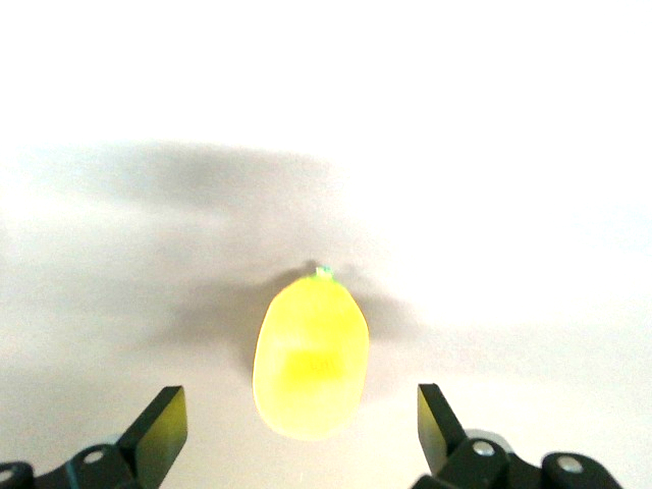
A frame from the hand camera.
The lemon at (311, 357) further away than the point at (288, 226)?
No.
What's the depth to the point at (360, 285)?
Roughly 0.237 m.
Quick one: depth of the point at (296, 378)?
Roughly 0.185 m.
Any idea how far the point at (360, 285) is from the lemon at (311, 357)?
Roughly 0.065 m.
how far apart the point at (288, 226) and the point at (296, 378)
Roughly 0.085 m.
